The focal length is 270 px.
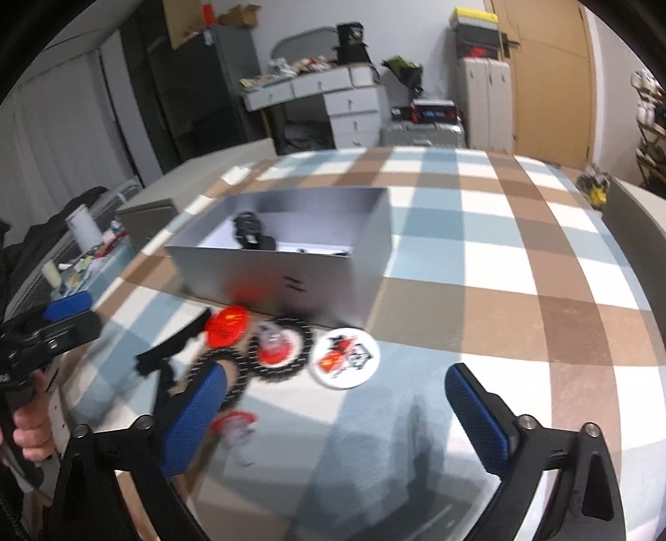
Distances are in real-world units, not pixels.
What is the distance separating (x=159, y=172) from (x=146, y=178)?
30.4cm

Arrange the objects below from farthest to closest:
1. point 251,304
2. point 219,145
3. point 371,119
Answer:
point 219,145 → point 371,119 → point 251,304

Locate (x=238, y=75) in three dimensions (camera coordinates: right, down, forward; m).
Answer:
(-0.737, -1.547, 1.588)

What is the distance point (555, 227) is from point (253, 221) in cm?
33.4

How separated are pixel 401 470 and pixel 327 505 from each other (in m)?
0.04

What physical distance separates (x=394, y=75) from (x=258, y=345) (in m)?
2.06

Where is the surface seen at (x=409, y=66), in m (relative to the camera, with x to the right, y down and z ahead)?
(0.490, -1.357, 1.323)

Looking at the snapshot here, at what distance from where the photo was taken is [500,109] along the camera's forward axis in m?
1.11

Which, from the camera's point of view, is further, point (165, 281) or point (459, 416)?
point (165, 281)

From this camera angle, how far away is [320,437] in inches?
5.01

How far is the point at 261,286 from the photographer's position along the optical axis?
0.613ft

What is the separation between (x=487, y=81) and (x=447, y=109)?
1.191 ft

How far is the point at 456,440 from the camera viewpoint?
0.11 m

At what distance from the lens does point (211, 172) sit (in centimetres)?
52.0

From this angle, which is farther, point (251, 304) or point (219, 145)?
point (219, 145)

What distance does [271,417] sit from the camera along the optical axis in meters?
0.14

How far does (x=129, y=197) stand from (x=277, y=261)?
1852 mm

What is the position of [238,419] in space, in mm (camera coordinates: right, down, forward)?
(-55, 84, 129)

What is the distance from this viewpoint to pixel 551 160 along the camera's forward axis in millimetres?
1485

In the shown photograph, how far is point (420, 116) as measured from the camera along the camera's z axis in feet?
3.91

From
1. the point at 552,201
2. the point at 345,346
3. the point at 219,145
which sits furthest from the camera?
the point at 219,145

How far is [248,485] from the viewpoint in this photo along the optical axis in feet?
0.35
